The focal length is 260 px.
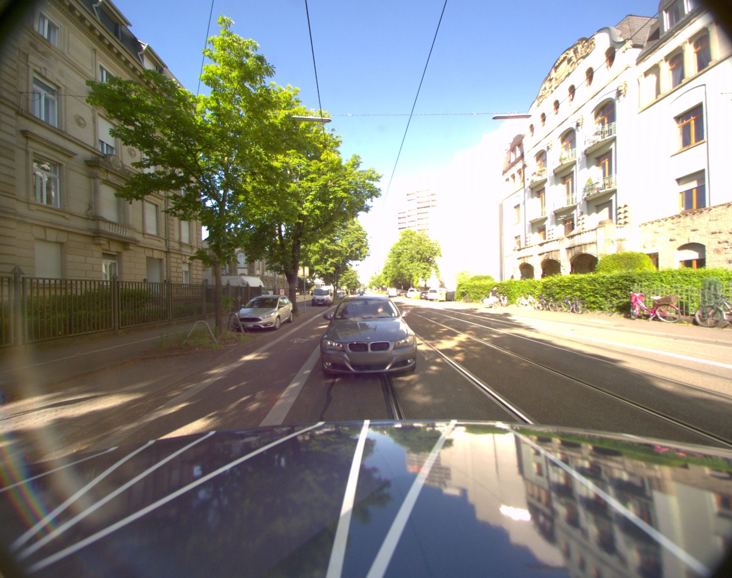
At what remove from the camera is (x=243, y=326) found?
10.2 metres

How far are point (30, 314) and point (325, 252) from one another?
1087 inches

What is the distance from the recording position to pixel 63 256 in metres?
12.7

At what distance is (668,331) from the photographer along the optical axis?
8736 mm

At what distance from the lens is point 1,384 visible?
4807mm

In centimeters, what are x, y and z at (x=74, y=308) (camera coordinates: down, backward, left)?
(56, -863, 985)

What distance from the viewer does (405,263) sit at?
50046 mm

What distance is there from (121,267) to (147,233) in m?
3.29

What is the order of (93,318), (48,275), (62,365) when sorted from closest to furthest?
(62,365) → (93,318) → (48,275)

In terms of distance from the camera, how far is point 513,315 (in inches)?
588

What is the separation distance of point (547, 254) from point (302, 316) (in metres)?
19.9

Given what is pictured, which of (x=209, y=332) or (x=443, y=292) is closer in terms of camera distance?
(x=209, y=332)

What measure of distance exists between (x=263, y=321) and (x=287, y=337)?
1.38 metres

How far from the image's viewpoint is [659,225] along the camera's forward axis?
15.0 meters

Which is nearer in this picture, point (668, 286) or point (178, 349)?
point (178, 349)

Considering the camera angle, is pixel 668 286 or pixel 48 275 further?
pixel 48 275

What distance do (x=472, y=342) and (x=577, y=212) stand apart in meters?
19.5

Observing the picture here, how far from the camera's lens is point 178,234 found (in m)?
20.4

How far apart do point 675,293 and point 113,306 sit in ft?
71.9

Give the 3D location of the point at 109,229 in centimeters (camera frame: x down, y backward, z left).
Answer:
(-355, -1457, 1459)

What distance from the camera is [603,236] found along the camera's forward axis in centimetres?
1630

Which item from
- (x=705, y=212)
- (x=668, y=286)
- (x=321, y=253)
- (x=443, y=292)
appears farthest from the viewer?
(x=321, y=253)

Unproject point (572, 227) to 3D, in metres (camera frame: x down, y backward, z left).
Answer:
(-5.25, -20.95, -16.73)
